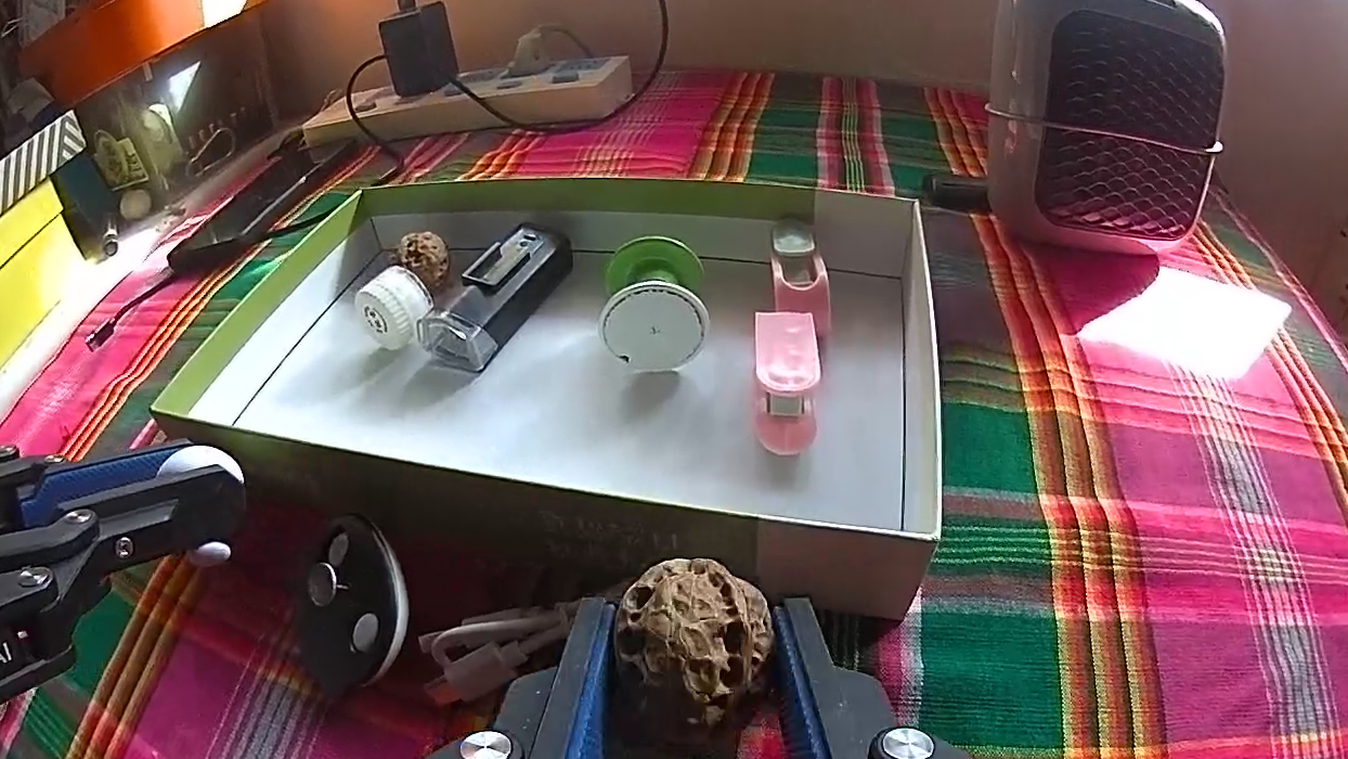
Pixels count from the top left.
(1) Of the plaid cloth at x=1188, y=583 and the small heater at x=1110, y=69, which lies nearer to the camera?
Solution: The plaid cloth is nearer the lens.
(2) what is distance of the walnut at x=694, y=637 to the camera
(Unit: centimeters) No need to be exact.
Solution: Somewhere near 10 cm.
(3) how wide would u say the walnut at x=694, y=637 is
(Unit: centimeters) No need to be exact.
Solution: About 3 cm across.
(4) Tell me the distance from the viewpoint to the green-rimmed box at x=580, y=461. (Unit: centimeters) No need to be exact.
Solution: I'd estimate 19 cm.
